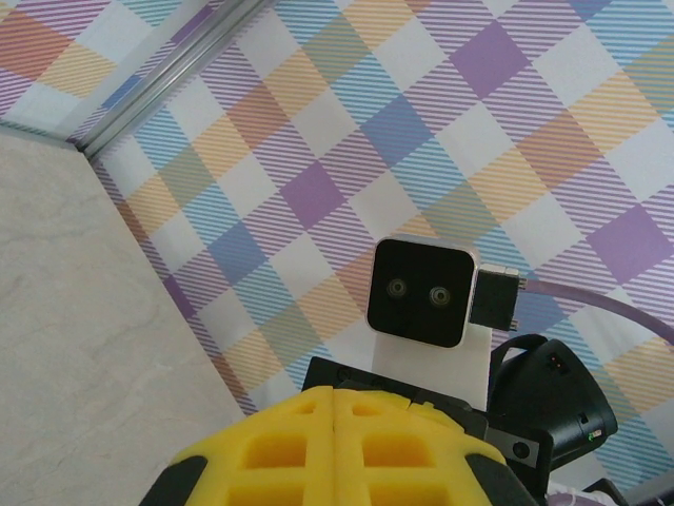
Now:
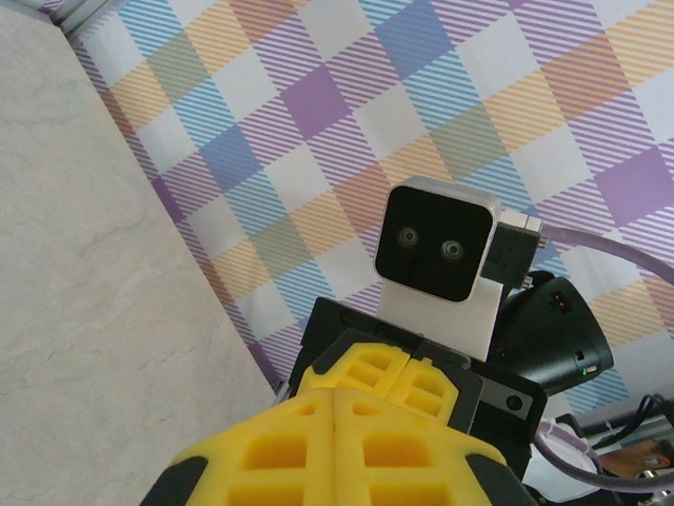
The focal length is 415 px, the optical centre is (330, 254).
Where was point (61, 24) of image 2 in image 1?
[84, 150]
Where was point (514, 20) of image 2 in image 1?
[484, 108]
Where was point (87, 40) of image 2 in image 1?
[107, 161]
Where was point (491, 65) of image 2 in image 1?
[470, 147]
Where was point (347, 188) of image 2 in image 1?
[349, 271]
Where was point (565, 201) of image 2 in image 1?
[562, 264]
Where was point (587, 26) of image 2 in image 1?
[550, 107]
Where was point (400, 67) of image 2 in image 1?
[387, 157]
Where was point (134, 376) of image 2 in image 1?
[144, 480]
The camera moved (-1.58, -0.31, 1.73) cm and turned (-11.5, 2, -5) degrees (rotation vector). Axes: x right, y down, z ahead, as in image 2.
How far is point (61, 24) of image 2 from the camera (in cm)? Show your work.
Match in image 1: (84, 150)
Lens distortion: small
Corrected for the turn = (84, 150) rotated by (11.5, -2, 5) degrees = (58, 27)
Shift in x = 58 - 61 = -3 px, too small to triangulate
Estimated depth: about 69.3 cm
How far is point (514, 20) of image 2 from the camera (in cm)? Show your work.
Match in image 1: (484, 108)
Lens distortion: small
Corrected for the turn = (484, 108) rotated by (11.5, -2, 5) degrees = (498, 24)
Shift in x = 498 - 514 = -16 px
Pixels from centre = 498 - 330 = 168 px
Depth = (focal length * move right - pixels from centre * move ahead) / shift = (415 * (-1.58) - 168 * 1.73) / (-16) = (-655.7 - 290.64) / (-16) = -946.34 / (-16) = 59.1 cm
